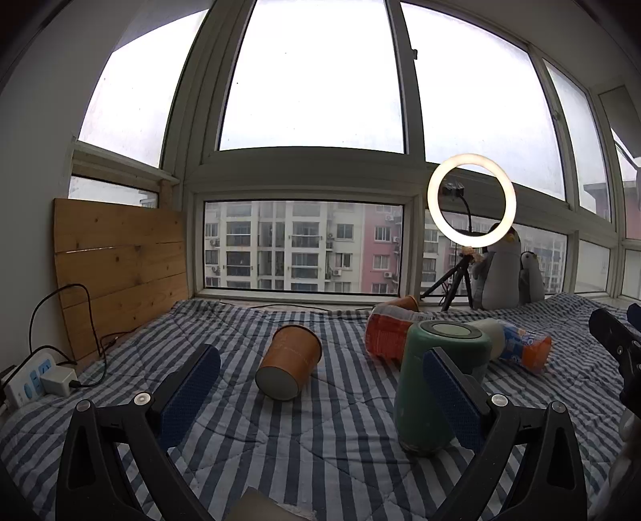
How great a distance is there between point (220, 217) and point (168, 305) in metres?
0.328

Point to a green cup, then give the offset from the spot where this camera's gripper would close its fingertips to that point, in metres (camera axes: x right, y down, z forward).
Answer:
(414,395), offset (0.074, 0.063, 0.038)

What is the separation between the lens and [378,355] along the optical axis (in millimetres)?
372

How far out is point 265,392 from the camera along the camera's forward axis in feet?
0.862

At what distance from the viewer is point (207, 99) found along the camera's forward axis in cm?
61.2

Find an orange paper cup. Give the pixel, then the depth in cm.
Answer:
(291, 363), 26.4 cm

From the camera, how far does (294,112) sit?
2.155 feet

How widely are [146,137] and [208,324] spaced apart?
570 millimetres

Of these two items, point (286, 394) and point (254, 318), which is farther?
point (254, 318)

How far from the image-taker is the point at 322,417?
0.767 ft

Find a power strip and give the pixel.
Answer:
(30, 381)

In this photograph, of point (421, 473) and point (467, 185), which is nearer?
point (421, 473)

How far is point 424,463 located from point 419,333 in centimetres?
12.7

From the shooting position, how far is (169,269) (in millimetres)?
588

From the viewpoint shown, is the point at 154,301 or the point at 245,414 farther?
the point at 154,301

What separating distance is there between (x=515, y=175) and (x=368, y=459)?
107.3 cm

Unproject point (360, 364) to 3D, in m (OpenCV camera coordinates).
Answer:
(0.060, 0.140, 0.359)

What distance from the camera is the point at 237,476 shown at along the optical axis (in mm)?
143

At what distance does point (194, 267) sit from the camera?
2.353 feet

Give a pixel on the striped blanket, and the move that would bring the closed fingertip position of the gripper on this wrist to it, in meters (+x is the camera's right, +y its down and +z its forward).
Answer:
[321, 441], offset (-0.001, 0.126, 0.066)

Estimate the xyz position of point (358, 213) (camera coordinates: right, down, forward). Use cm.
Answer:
(11.3, -18.3, 73.7)
